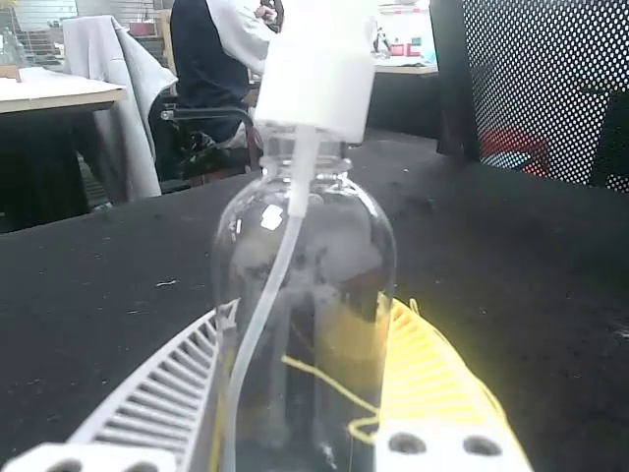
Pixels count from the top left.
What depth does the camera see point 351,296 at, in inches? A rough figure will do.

approx. 3 in

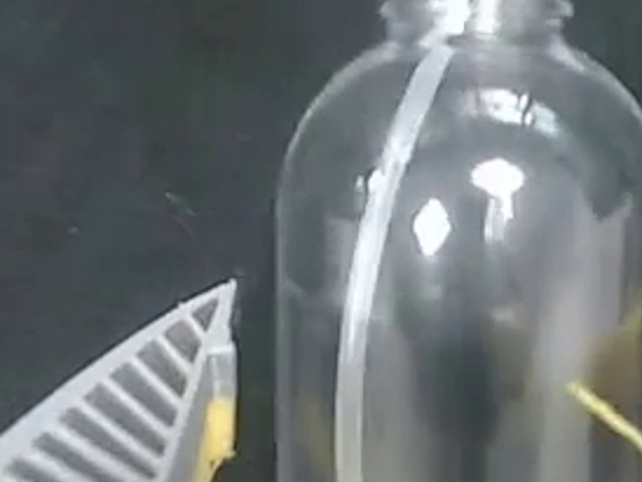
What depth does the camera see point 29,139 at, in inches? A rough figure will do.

approx. 5 in

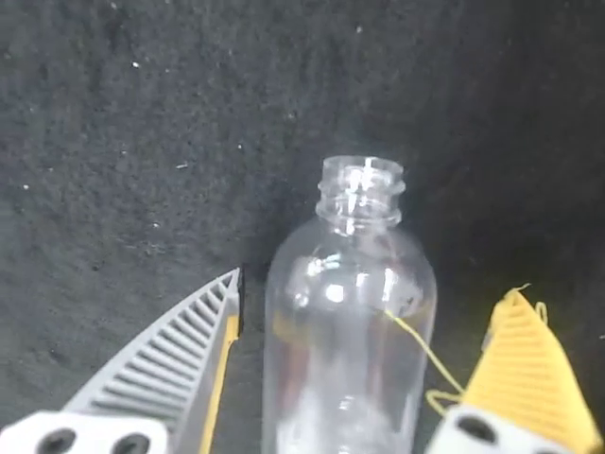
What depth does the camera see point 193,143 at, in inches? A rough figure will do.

approx. 5 in

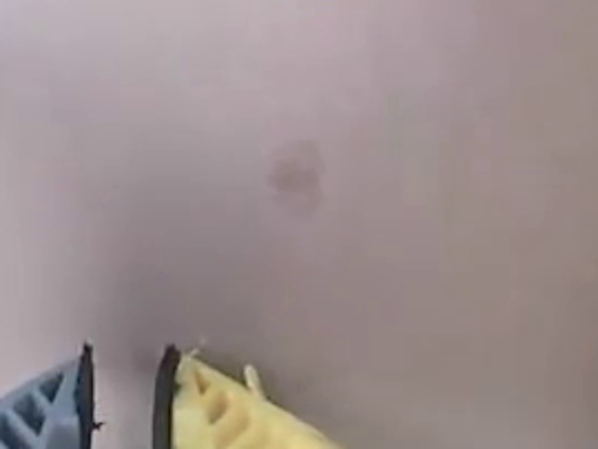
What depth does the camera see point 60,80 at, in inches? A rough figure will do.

approx. 5 in

